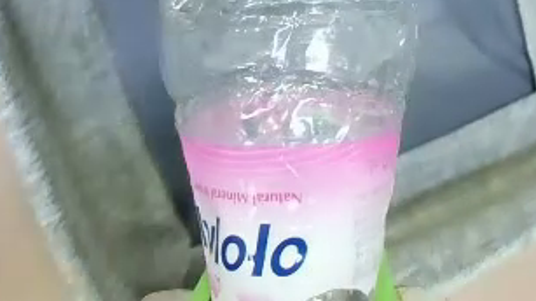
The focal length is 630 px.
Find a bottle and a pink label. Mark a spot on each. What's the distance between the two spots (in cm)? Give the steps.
Bottle: at (288, 11), depth ≈ 9.9 cm
Pink label: at (288, 216), depth ≈ 10.2 cm
Gap across the image ≈ 3.3 cm
Depth gap = 10.2 − 9.9 = 0.3 cm
Straight-line distance = √(gap across the image² + depth gap²) = √(3.3² + 0.3²) = 3.3 cm
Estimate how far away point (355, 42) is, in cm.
10.0
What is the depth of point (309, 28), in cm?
9.9
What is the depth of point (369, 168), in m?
0.10
